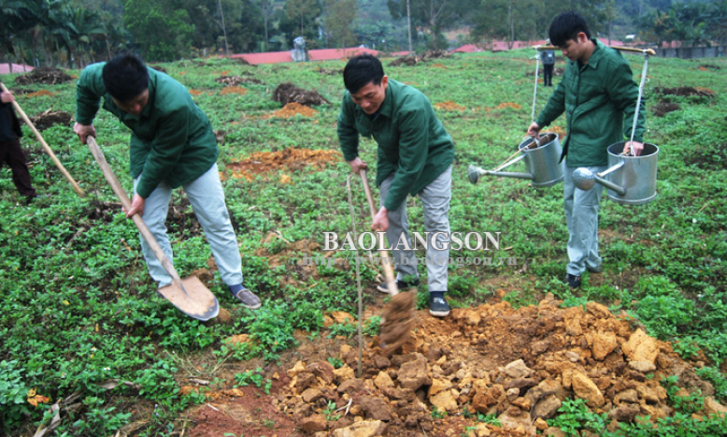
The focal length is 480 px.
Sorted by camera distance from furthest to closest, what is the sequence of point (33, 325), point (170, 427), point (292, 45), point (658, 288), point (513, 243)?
1. point (292, 45)
2. point (513, 243)
3. point (658, 288)
4. point (33, 325)
5. point (170, 427)

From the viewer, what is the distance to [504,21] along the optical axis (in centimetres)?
4609

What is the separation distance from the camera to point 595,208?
3.40m

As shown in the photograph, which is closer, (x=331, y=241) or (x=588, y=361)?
(x=588, y=361)

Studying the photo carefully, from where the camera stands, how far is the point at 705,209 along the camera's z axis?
487 centimetres

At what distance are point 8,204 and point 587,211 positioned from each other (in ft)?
16.9

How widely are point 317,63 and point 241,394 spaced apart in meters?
21.7

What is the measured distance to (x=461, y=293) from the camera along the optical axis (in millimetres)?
3570

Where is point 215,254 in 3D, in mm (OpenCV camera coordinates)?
(-997, 245, 3256)

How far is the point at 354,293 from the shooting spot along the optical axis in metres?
3.53

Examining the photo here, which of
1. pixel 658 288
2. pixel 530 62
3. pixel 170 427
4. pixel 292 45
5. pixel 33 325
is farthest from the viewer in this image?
pixel 292 45

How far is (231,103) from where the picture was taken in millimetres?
10586

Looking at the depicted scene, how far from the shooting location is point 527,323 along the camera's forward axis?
9.71ft

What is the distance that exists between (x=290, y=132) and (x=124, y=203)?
540 cm

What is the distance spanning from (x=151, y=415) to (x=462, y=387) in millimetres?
1573

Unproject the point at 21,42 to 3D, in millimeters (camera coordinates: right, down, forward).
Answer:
(-19545, -10053, 27672)

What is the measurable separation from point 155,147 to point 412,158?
58.1 inches

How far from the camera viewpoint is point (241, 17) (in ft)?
142

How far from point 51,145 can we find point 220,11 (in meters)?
38.8

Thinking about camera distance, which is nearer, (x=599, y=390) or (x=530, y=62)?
(x=599, y=390)

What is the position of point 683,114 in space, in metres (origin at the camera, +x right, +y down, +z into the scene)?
(5.93, -1.92, 8.95)

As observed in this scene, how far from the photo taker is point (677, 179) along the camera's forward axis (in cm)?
580

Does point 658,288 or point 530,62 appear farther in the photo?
point 530,62
